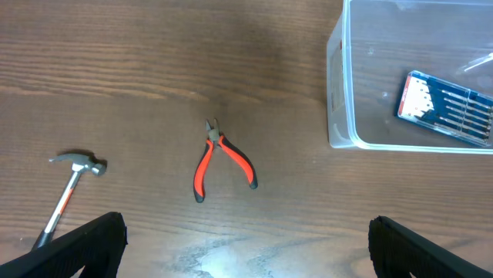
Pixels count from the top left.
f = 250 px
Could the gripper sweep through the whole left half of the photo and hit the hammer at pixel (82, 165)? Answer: yes
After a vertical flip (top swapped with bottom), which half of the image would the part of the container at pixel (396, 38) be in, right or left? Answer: right
